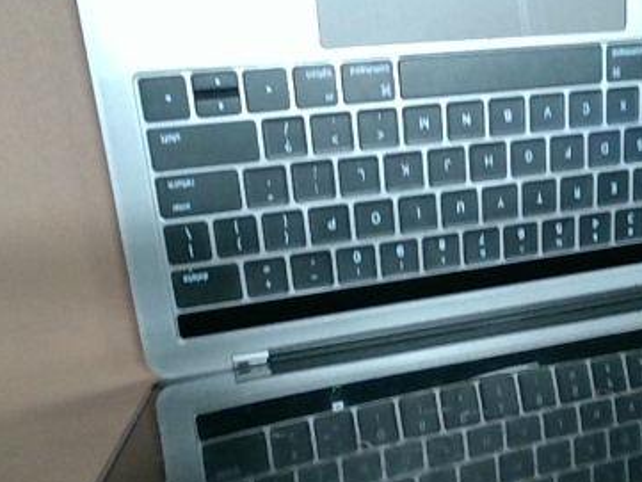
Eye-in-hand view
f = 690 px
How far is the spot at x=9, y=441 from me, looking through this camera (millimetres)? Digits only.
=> 287
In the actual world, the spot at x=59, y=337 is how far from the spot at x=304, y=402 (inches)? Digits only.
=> 4.3
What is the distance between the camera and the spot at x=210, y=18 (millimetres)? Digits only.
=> 262
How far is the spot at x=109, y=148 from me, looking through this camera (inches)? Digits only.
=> 10.5
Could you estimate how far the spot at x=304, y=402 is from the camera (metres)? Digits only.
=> 0.235
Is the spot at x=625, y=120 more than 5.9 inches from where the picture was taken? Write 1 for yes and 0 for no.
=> 1
